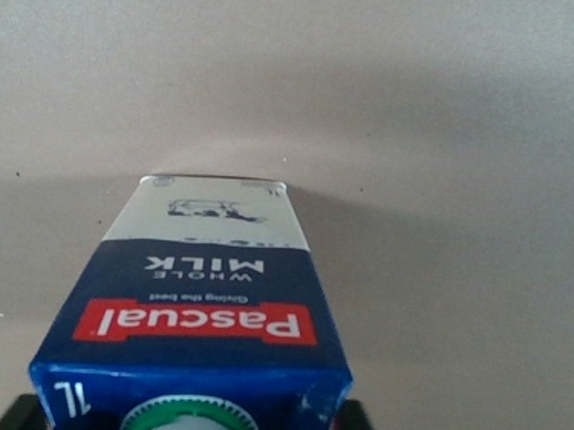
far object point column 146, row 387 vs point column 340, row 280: Point column 340, row 280
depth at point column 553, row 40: 30.3 cm
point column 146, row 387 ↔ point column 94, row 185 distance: 19.6 cm
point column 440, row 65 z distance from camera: 30.0 cm
